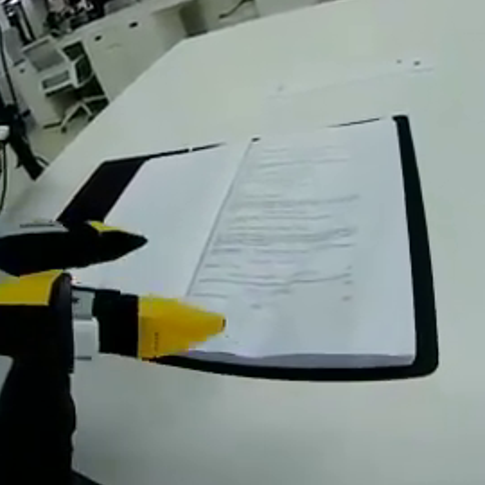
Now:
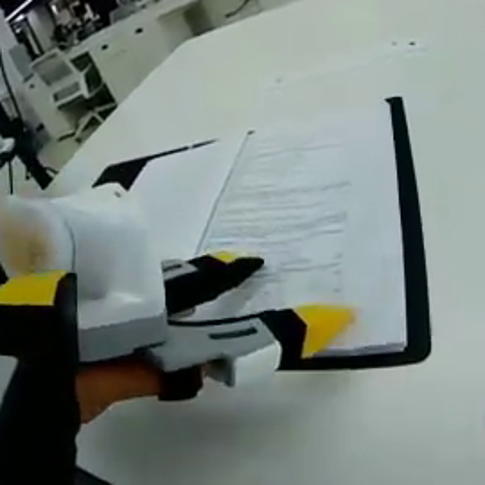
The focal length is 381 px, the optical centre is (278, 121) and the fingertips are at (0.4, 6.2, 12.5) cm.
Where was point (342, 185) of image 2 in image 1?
[350, 199]
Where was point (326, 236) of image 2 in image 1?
[335, 249]
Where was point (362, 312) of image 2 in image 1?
[371, 325]
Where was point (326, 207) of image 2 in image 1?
[334, 220]
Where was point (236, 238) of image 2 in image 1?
[240, 245]
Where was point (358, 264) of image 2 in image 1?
[367, 278]
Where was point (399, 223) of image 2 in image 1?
[407, 240]
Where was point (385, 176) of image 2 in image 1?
[392, 193]
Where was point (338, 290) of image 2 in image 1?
[347, 302]
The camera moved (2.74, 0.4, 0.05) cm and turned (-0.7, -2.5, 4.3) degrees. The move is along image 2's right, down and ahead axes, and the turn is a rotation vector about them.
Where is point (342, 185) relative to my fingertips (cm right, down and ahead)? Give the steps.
Same point in image 1: (350, 199)
Lens distortion: small
Corrected for the turn = (350, 199) rotated by (0.7, 2.5, -4.3) degrees = (373, 189)
Disparity in x = 373 − 342 = 31 px
Pixels from centre = 373 − 278 = 95 px
Depth = (focal length × move right − pixels from centre × move ahead) ÷ disparity = (381 × 2.74 − 95 × 0.05) ÷ 31 = (1043.94 − 4.75) ÷ 31 = 1039.19 ÷ 31 = 33.5 cm
Right of the camera ≈ 5.7 cm
Down from the camera ≈ 5.8 cm
Offset = (right, down, depth) − fingertips = (5.7, 5.8, 33.5) − (0.4, 6.2, 12.5) = (5.3, -0.4, 21.0) cm
If I closed now, would that point be between the fingertips? no
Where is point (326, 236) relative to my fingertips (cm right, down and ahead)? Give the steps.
Same point in image 1: (335, 249)
Lens distortion: small
Corrected for the turn = (335, 249) rotated by (0.7, 2.5, -4.3) degrees = (361, 240)
Disparity in x = 361 − 326 = 35 px
Pixels from centre = 361 − 278 = 83 px
Depth = (focal length × move right − pixels from centre × move ahead) ÷ disparity = (381 × 2.74 − 83 × 0.05) ÷ 35 = (1043.94 − 4.15) ÷ 35 = 1039.79 ÷ 35 = 29.7 cm
Right of the camera ≈ 3.8 cm
Down from the camera ≈ 9.3 cm
Offset = (right, down, depth) − fingertips = (3.8, 9.3, 29.7) − (0.4, 6.2, 12.5) = (3.4, 3.1, 17.2) cm
If I closed now, would that point be between the fingertips? no
